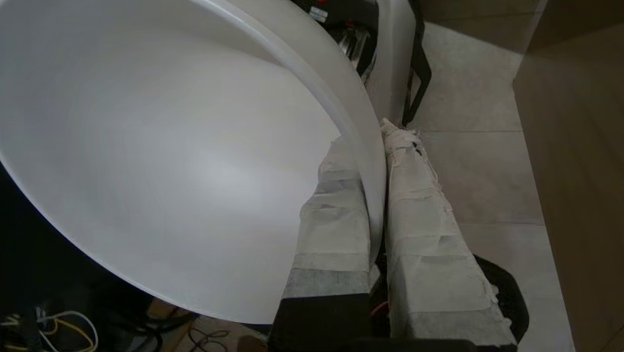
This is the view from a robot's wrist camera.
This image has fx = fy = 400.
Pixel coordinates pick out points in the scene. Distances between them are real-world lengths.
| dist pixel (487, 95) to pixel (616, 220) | 81.8 centimetres |
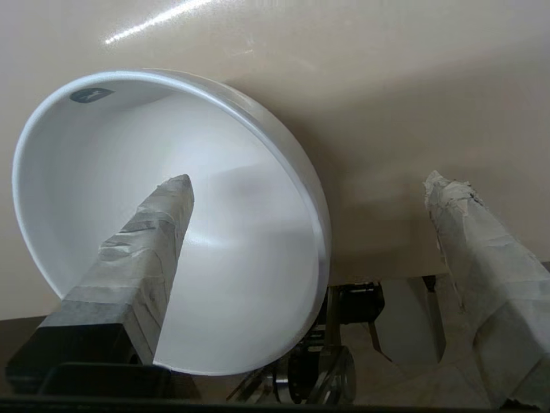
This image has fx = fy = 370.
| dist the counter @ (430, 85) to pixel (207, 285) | 11.9 centimetres |
